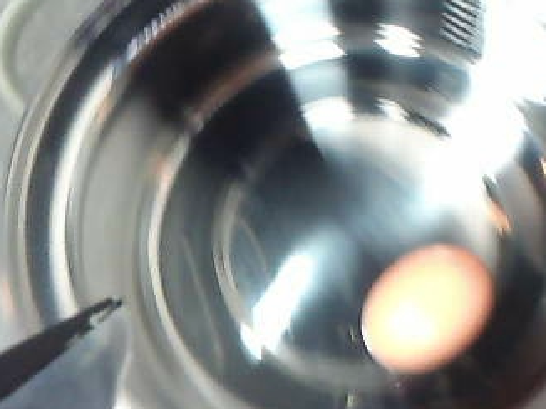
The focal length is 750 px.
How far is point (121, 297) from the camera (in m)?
0.29
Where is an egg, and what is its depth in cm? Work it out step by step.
Location: (422, 305)
Edges: (370, 356), (482, 262)
Size in pixels = sqrt((482 - 370)^2 + (356 - 262)^2) = 146 px
Physical size: about 6.6 cm
Distance from the camera = focal length * physical size / size in pixels = 750 * 6.6 / 146 = 33.9 cm
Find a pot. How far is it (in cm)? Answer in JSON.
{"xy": [52, 158], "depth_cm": 27.0}
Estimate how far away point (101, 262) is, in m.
0.29
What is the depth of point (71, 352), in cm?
10.5
